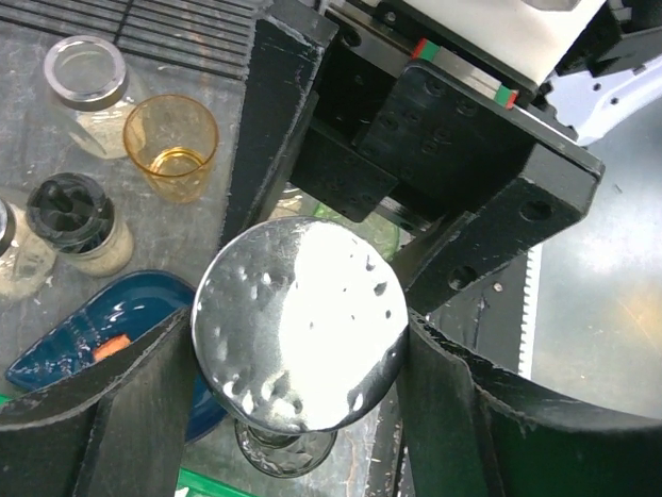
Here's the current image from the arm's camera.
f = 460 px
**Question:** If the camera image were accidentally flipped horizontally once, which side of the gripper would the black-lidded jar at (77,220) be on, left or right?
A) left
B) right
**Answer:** B)

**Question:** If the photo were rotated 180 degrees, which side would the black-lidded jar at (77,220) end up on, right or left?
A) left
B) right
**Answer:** B)

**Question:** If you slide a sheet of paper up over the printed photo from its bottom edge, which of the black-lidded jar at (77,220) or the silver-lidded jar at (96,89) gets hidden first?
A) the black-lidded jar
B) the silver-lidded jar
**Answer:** A)

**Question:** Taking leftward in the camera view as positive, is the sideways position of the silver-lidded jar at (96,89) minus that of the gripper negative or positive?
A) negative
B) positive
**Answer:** B)

